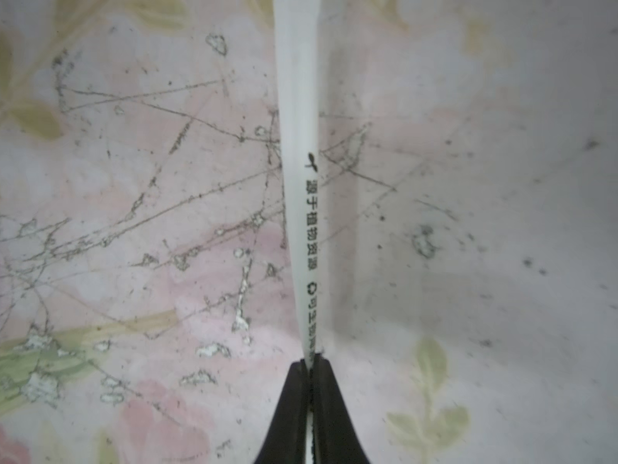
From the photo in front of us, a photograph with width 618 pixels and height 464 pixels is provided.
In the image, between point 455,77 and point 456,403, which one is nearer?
point 455,77

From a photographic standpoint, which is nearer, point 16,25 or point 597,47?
point 597,47

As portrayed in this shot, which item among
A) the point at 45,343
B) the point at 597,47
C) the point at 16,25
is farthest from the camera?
the point at 45,343

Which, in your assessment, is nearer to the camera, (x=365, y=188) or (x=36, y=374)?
(x=365, y=188)

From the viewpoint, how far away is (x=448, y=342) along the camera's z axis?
0.112 meters

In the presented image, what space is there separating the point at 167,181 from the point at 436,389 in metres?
0.148

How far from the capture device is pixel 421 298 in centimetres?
11.0

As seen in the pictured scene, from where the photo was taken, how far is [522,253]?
0.333ft

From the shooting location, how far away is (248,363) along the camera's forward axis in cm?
12.7

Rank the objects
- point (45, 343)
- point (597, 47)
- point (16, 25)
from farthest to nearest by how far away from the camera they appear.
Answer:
point (45, 343), point (16, 25), point (597, 47)

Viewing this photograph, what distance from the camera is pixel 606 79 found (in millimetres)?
89

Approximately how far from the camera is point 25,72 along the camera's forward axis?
0.383 feet

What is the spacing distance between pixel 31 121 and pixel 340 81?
0.145m

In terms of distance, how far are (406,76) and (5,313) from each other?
23.2 cm

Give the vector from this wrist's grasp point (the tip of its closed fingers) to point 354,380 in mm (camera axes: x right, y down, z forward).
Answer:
(21, 14, 25)

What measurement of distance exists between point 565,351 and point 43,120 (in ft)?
0.807

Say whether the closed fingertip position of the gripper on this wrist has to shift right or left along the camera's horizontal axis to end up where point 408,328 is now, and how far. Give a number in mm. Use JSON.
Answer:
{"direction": "right", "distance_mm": 43}

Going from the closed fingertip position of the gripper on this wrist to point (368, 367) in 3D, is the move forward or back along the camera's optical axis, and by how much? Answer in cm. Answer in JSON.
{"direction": "forward", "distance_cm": 2.3}

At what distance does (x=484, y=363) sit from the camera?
11.1 cm

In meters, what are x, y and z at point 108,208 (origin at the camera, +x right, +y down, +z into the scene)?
(-0.096, -0.011, 0.123)

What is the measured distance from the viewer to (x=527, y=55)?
90 millimetres

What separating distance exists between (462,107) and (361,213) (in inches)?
2.02

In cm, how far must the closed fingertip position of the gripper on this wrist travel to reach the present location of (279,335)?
3.0

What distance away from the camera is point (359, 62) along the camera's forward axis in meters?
0.098

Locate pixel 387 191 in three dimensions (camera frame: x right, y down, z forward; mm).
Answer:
(32, -15, 104)

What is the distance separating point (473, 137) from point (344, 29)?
2.40 inches

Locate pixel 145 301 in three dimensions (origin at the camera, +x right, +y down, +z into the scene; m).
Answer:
(-0.082, 0.032, 0.129)
